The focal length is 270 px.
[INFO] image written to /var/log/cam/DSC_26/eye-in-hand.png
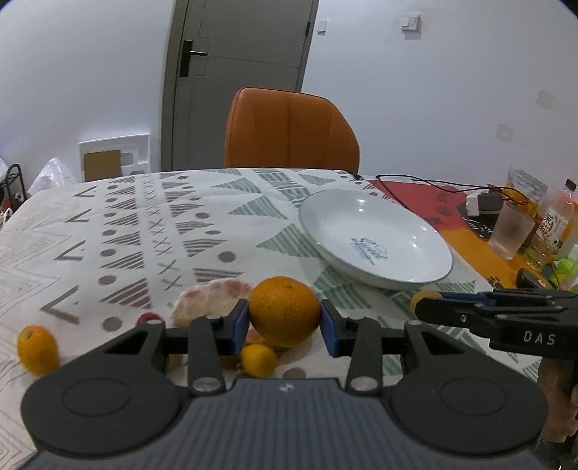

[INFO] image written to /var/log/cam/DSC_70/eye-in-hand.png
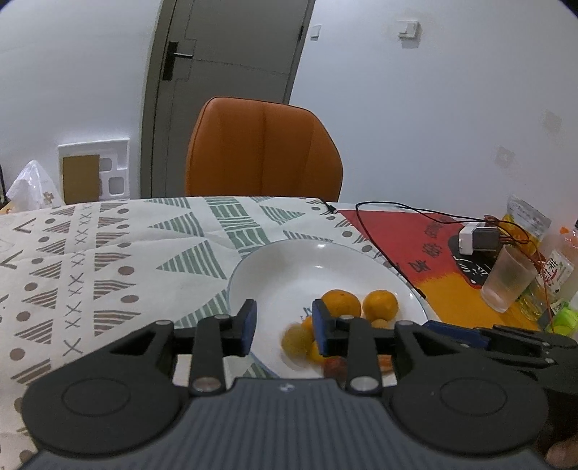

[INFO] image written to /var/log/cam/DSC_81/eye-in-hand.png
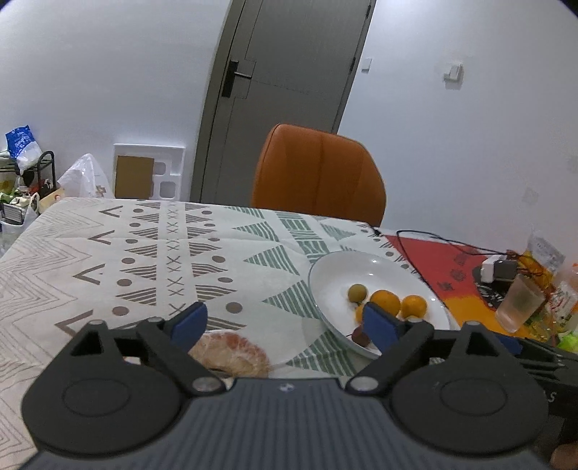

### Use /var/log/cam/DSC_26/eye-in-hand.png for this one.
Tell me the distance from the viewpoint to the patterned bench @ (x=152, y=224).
roughly 30.5 cm

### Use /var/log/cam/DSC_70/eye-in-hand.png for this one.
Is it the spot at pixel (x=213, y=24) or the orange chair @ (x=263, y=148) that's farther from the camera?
the spot at pixel (x=213, y=24)

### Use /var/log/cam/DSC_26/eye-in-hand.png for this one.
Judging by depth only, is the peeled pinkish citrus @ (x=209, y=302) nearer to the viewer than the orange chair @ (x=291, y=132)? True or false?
true

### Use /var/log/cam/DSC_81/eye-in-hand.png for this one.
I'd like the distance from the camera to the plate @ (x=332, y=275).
roughly 36.7 cm

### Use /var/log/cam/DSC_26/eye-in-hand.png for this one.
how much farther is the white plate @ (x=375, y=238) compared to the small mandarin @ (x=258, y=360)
roughly 19.0 cm

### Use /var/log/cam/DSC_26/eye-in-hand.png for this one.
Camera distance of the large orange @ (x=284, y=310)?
roughly 13.2 cm

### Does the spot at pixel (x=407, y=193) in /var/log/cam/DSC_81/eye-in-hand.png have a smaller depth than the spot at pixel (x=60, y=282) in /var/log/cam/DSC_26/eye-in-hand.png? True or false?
false

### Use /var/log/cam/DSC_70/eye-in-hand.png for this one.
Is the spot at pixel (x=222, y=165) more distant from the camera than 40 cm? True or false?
true

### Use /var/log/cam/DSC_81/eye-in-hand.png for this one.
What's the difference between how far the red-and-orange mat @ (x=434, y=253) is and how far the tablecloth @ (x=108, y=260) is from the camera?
roughly 31.3 cm

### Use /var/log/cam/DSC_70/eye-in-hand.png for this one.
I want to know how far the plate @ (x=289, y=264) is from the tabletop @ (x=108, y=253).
roughly 21.8 cm

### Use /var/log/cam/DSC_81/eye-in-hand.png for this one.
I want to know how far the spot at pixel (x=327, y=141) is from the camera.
roughly 83.0 cm

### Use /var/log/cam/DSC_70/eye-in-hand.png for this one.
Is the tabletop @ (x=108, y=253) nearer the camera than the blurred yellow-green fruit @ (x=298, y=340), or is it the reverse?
the blurred yellow-green fruit

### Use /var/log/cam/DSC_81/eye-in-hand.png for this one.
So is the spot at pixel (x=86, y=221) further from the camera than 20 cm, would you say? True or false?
true

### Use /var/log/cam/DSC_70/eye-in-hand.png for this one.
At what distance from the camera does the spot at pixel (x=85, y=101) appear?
roughly 101.1 cm

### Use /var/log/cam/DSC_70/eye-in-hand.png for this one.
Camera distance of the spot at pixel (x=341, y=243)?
roughly 41.5 cm

